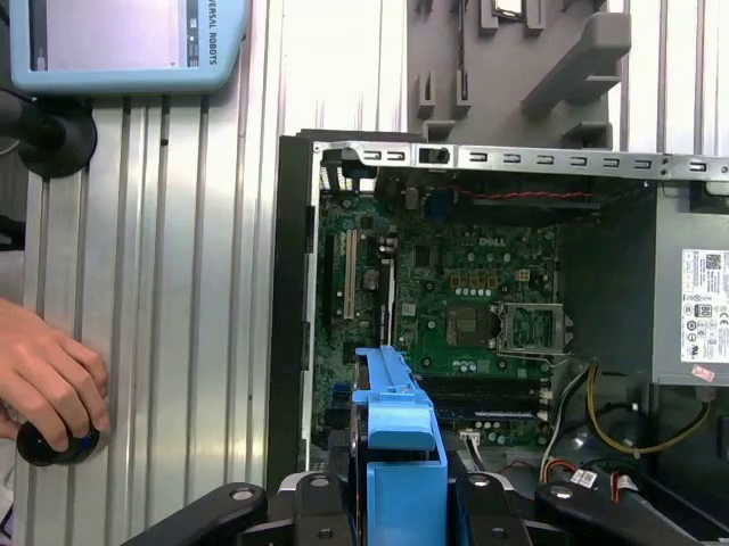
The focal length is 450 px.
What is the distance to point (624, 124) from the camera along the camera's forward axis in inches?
18.62

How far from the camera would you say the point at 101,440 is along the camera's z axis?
45.7 centimetres

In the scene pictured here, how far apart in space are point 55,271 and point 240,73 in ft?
0.92

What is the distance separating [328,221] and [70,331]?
0.29 metres

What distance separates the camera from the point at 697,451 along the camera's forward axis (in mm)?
386

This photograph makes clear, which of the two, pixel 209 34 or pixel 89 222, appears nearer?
pixel 209 34

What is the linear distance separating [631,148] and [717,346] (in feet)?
0.82

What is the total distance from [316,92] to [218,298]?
0.24 m

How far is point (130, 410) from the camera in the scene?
0.46 m

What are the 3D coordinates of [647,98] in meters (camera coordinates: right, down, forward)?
(0.303, -0.191, 0.474)

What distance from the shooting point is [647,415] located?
1.493ft

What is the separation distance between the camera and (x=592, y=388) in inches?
16.69

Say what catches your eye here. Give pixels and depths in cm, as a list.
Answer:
- green motherboard (456, 296): 44.6 cm

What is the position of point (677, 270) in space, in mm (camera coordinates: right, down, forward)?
(217, -5, 308)

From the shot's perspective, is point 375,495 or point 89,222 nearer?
point 375,495

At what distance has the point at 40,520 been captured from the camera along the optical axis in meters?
0.45

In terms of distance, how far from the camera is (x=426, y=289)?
17.56 inches

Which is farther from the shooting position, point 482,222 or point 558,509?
point 482,222
